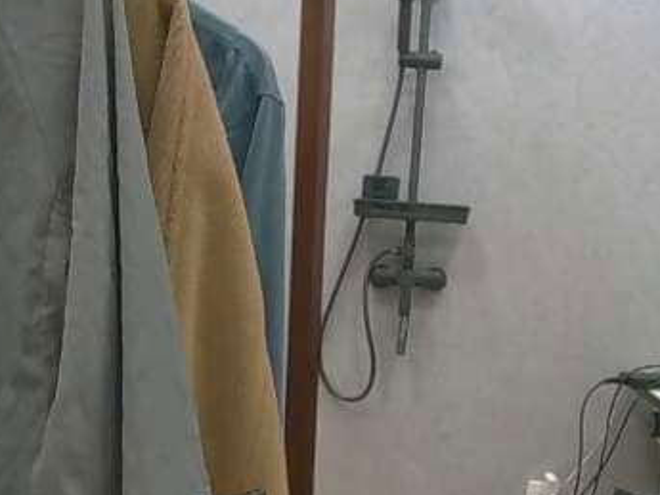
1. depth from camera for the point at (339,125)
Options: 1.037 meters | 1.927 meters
1.927 meters
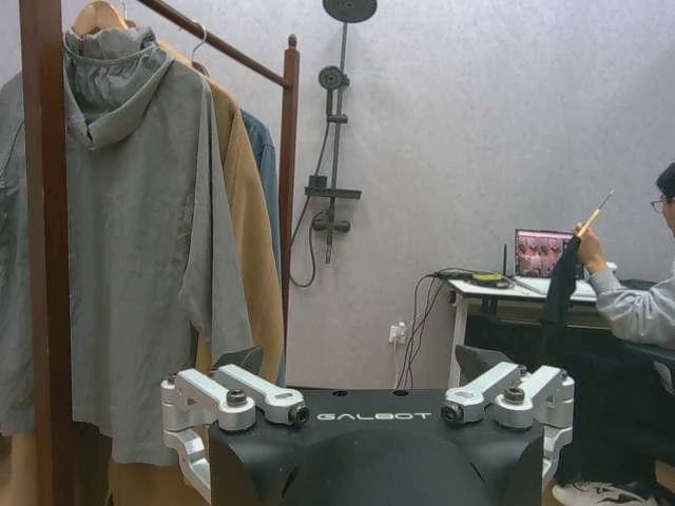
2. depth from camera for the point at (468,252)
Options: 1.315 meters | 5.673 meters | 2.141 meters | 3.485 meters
2.141 meters
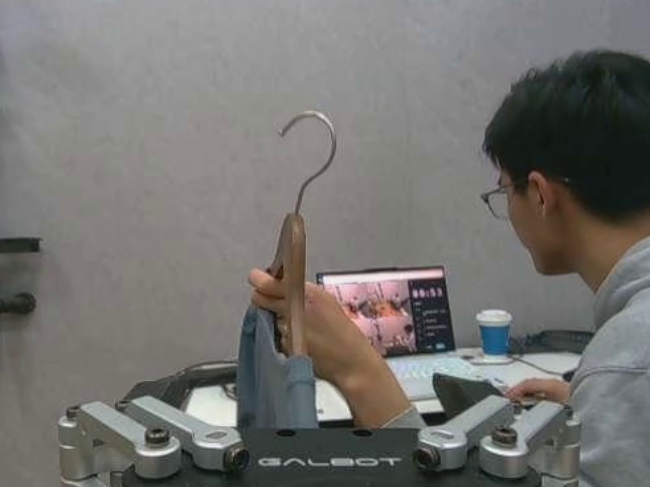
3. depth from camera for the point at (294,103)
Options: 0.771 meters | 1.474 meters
1.474 meters
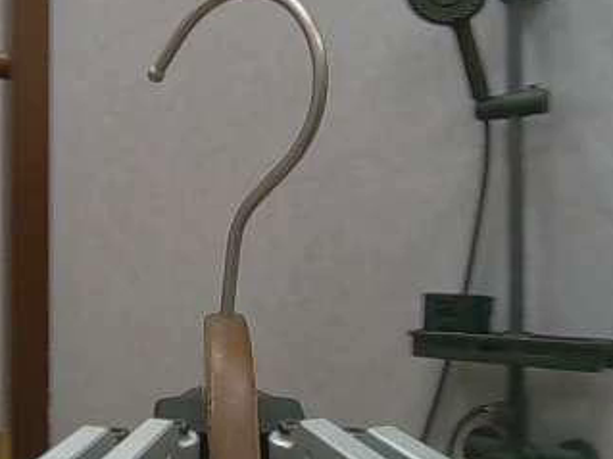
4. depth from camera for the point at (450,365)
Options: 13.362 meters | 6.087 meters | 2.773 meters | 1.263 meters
1.263 meters
